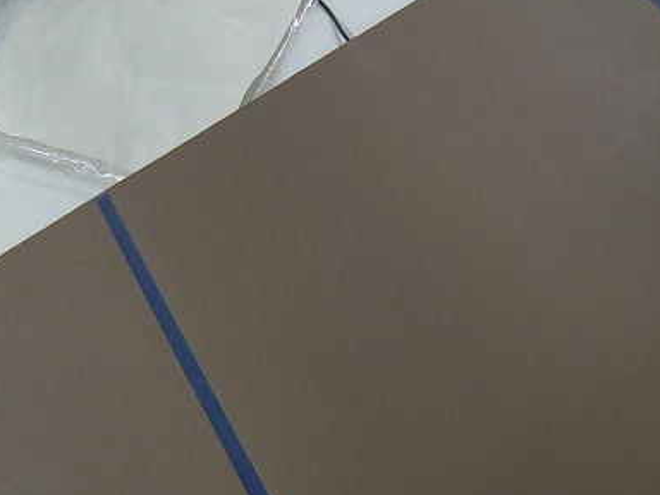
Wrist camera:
In camera coordinates, the spot at 7,299 has a depth of 0.566 metres.
In camera coordinates, the spot at 141,0 has a depth of 0.839 metres.
From where the picture was taken, the spot at 219,475 is about 0.464 metres away.
The camera's distance to the spot at 205,306 comes out to 0.523 metres.
The distance from the camera to the spot at 378,317 is 0.489 metres.
Of the spot at 605,67 and the spot at 562,291, the lower depth value goes to the spot at 562,291.
